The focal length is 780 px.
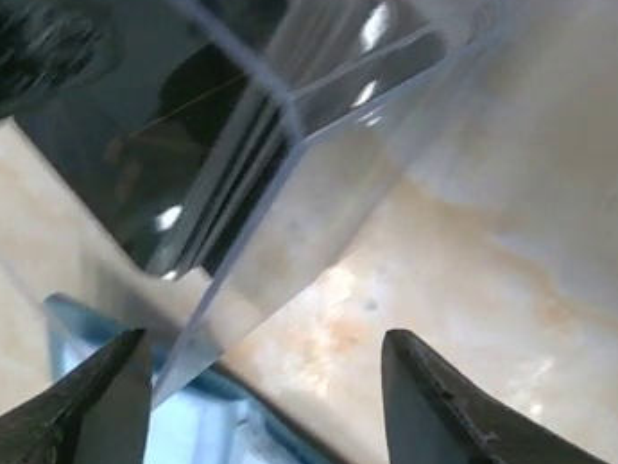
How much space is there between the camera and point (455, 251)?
0.17 metres

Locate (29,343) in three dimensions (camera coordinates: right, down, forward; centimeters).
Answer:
(-12.4, 4.9, 34.0)

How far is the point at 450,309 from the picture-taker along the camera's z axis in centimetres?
17.7

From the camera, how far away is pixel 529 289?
6.34 inches

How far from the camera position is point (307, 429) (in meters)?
0.23

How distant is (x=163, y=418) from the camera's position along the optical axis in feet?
0.83

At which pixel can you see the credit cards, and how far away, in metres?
(217, 106), 0.142 metres

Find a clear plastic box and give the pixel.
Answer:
(369, 17)

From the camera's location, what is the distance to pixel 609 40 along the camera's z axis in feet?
0.42

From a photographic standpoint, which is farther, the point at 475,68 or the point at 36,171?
the point at 36,171

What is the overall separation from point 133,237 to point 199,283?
2.49 inches

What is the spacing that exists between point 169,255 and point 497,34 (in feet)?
0.27

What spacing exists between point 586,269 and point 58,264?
0.666 feet

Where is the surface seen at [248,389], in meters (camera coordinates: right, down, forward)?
(-0.019, 0.050, 0.244)

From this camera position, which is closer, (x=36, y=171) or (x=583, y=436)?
(x=583, y=436)

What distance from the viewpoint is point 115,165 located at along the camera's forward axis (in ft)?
0.55

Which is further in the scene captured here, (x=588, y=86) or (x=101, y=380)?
(x=588, y=86)

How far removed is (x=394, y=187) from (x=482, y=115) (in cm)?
2.9

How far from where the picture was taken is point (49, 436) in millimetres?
90
